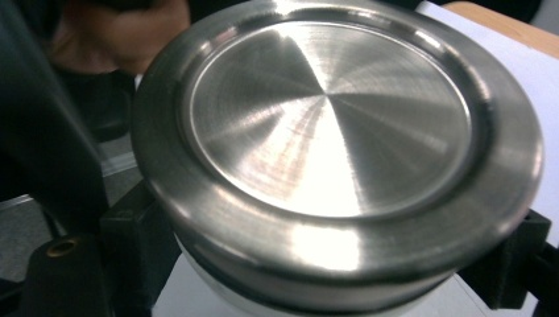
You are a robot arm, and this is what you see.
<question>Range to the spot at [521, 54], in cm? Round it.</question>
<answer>About 37 centimeters</answer>
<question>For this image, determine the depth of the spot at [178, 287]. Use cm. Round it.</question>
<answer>About 21 centimeters</answer>
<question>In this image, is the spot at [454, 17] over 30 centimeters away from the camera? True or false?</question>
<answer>True</answer>
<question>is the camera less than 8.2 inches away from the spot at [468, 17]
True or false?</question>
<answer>False</answer>
